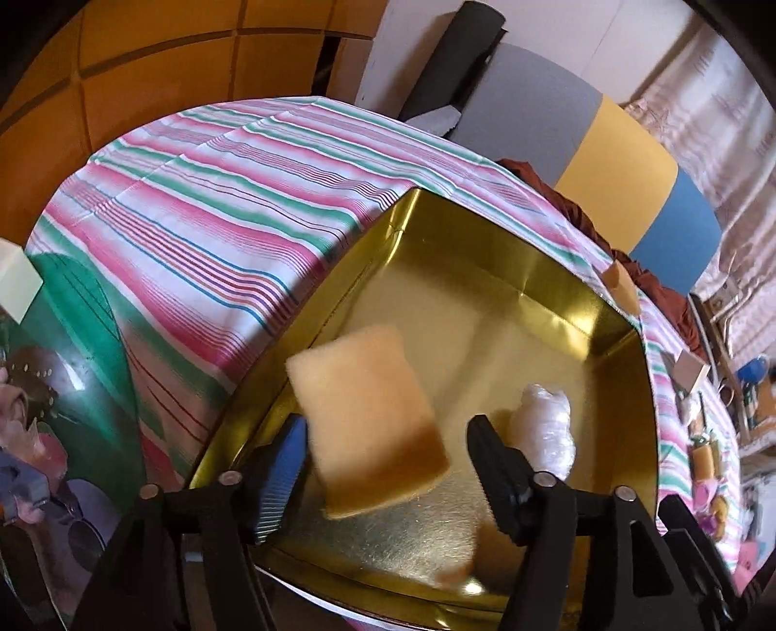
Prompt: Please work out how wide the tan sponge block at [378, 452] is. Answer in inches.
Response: Roughly 2.0 in.

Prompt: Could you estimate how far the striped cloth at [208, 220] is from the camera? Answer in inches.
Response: That's 8.3 in.

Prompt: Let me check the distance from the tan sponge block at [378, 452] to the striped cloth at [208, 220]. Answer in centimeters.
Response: Just about 23.4 cm.

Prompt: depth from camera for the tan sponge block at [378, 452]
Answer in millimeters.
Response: Depth: 114 mm.

